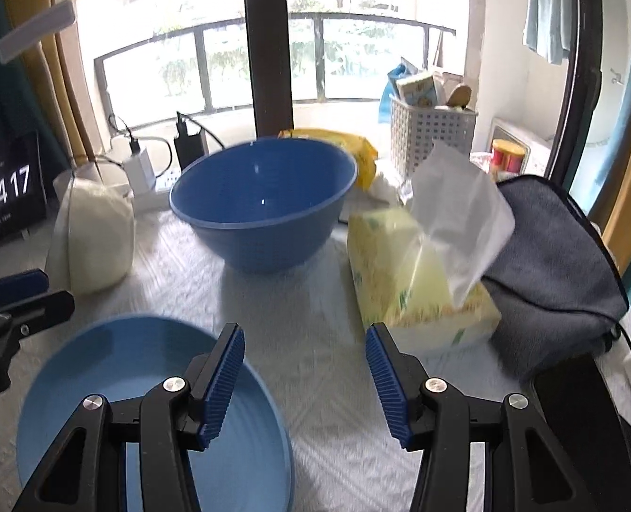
Give me the range from the camera to the spot at pixel (x=539, y=323).
A: 16.7 cm
B: 10.9 cm
C: 7.1 cm
A
Depth-wise, how much farther is the spot at pixel (x=98, y=51) than the spot at pixel (x=298, y=248)?
A: 431.2 cm
B: 44.8 cm
C: 202.7 cm
D: 95.3 cm
D
For the spot at pixel (x=398, y=49) and the spot at pixel (x=249, y=226), which is farther from the camera?
A: the spot at pixel (x=249, y=226)
B: the spot at pixel (x=398, y=49)
B
hey which is further back, the spot at pixel (x=337, y=418) or the spot at pixel (x=387, y=375)
A: the spot at pixel (x=337, y=418)
B: the spot at pixel (x=387, y=375)
A
